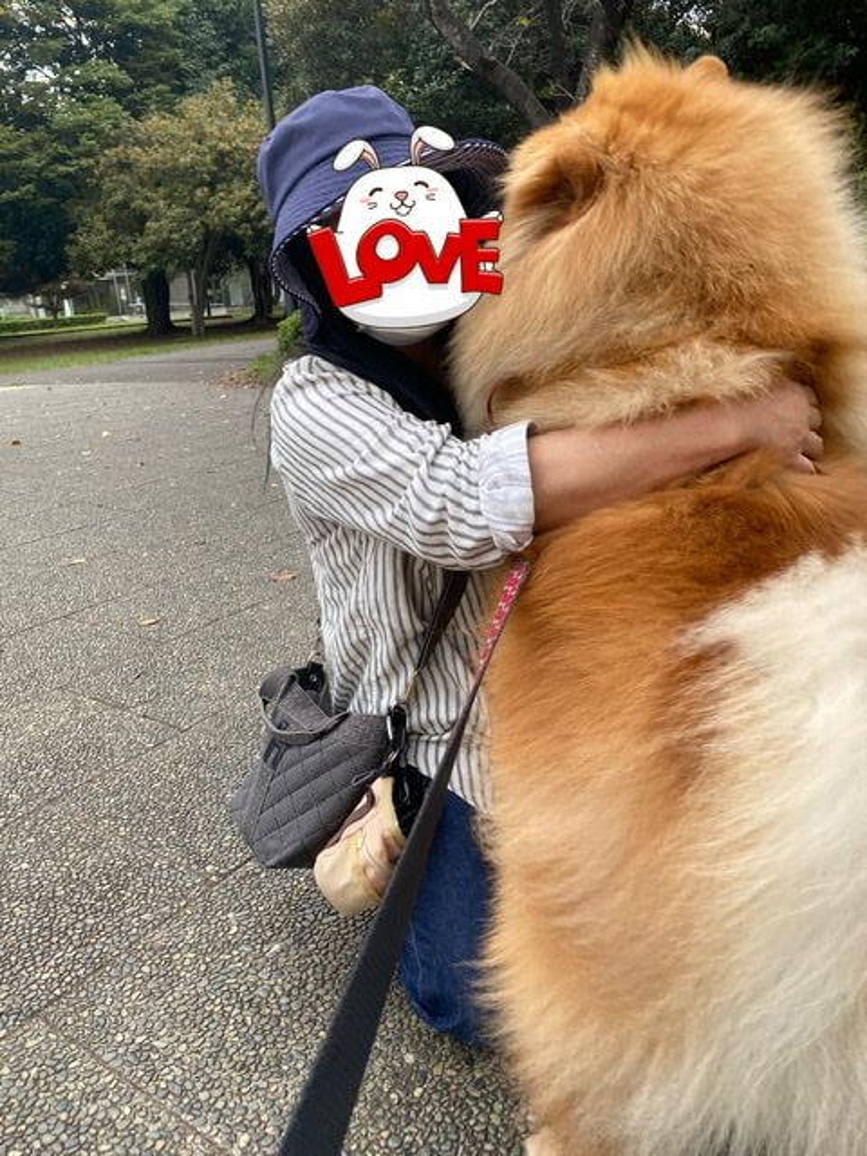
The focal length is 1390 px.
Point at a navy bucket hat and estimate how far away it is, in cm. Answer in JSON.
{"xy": [327, 186], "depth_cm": 169.1}
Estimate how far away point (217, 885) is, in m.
2.337
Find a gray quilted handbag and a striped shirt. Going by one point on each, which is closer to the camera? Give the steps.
Gray quilted handbag: at (306, 768), depth ≈ 196.1 cm
Striped shirt: at (398, 544), depth ≈ 170.7 cm
Compare the depths: 170.7 < 196.1
Closer: striped shirt
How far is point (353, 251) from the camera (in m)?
1.598
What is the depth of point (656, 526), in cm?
143.8
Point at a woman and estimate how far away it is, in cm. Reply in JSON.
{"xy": [439, 506], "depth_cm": 161.6}
